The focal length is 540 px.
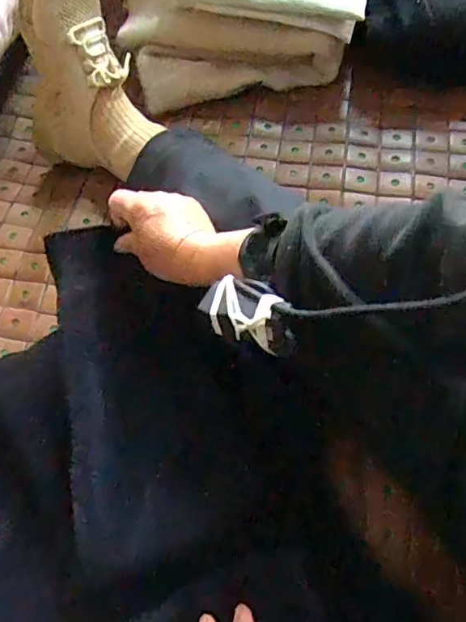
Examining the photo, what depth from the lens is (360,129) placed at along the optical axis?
621mm

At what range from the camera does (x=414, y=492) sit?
1.564ft

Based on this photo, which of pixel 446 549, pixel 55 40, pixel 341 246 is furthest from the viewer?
pixel 55 40

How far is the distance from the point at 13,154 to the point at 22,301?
204mm

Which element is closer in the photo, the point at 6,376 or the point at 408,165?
the point at 6,376

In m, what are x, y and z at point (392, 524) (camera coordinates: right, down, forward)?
(0.133, 0.175, 0.476)

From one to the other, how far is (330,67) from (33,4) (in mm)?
329

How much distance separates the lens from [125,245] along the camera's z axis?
0.483m

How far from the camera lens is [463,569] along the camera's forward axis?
0.460 metres

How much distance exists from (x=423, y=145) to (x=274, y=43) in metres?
0.208

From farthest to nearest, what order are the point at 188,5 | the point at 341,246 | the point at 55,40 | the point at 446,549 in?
the point at 188,5
the point at 55,40
the point at 446,549
the point at 341,246

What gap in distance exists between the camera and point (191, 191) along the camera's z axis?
539 millimetres

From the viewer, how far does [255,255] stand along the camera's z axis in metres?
0.402

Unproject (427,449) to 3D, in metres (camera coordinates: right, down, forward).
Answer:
(0.164, 0.114, 0.475)

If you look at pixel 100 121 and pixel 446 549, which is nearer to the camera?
pixel 446 549

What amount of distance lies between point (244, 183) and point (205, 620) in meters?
0.367

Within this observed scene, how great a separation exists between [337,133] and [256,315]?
34.1 centimetres

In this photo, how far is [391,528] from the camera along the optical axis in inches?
18.75

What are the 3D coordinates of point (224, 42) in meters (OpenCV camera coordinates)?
(-0.010, -0.316, 0.607)

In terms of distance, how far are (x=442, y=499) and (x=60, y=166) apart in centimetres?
53.2

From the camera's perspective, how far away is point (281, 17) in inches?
22.54

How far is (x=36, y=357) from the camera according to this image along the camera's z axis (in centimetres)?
49.5
